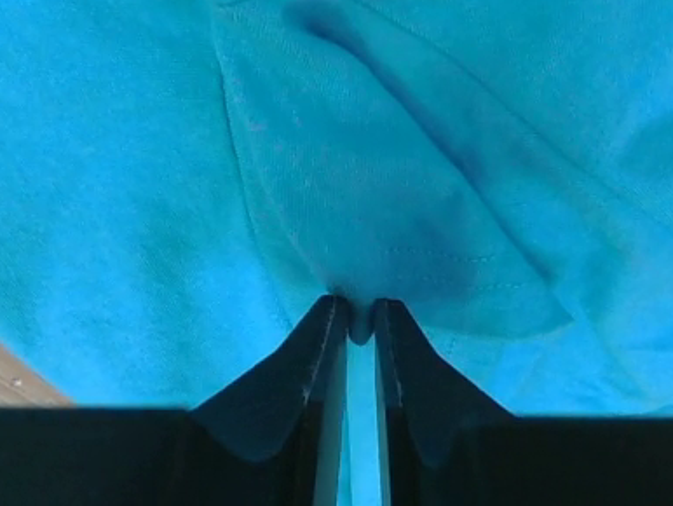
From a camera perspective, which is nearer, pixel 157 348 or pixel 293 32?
pixel 293 32

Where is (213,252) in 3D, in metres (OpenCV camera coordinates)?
(-0.027, 0.000, 0.155)

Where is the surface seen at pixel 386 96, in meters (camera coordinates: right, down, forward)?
(0.009, -0.029, 0.126)

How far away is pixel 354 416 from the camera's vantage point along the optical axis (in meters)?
0.19

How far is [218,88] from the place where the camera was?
0.13 meters

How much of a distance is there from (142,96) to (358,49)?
42mm

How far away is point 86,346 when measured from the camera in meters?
0.16

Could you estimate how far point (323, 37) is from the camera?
0.390 ft

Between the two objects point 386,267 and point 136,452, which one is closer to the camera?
point 136,452

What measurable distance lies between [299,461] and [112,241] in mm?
92

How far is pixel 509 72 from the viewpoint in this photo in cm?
13.1

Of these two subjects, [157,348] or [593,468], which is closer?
[593,468]

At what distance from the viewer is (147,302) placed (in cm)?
15.9

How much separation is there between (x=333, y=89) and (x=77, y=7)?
1.83 inches

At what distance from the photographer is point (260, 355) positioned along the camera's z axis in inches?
6.90

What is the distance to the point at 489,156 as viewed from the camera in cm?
14.0

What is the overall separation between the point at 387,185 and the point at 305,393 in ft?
0.18

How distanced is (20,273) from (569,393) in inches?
5.91

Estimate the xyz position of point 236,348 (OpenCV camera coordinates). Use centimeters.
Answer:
(-2.5, 2.4, 17.3)

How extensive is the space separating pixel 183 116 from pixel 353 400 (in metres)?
0.09

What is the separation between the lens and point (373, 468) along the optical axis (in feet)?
0.66

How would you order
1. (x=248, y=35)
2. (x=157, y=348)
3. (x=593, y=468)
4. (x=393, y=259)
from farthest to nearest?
(x=157, y=348) > (x=393, y=259) > (x=248, y=35) > (x=593, y=468)

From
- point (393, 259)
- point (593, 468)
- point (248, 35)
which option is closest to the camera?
point (593, 468)
